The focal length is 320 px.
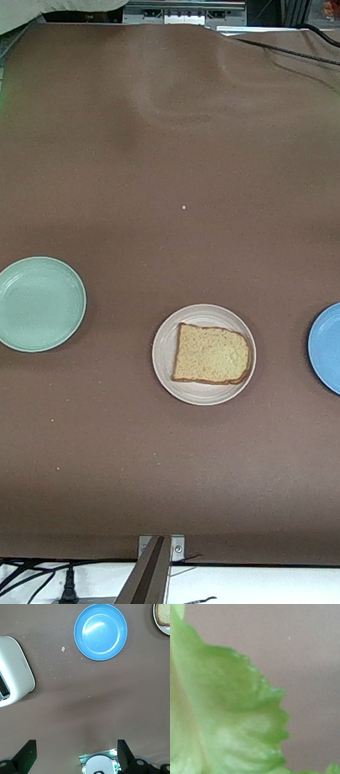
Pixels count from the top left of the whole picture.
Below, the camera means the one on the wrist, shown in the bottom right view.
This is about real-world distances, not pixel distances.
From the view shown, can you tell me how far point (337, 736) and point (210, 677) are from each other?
0.219 meters

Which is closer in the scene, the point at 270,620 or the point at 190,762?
the point at 190,762

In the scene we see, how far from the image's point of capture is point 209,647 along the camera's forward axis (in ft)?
0.414

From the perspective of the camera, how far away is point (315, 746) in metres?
0.313

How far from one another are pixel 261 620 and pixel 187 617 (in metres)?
0.065

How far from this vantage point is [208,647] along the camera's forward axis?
126 millimetres

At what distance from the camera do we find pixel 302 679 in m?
0.303

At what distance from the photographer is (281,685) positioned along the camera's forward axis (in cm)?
30.1

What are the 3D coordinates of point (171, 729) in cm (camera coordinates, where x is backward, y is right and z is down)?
(-12.5, -3.4, 1.6)

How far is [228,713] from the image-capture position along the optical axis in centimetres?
12.7

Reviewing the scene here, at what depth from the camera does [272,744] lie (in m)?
0.129

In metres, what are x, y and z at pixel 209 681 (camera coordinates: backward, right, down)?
(-0.125, -0.018, -0.003)

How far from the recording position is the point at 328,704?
0.310 m

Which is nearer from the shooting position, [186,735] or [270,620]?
[186,735]

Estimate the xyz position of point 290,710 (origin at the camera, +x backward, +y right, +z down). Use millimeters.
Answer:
(-305, 33, 20)

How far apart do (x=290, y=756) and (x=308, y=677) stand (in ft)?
0.251

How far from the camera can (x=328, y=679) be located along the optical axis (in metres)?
0.306

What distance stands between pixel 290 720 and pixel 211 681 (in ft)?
0.626

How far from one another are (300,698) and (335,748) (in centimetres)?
6.1

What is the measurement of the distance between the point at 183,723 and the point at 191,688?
0.048ft
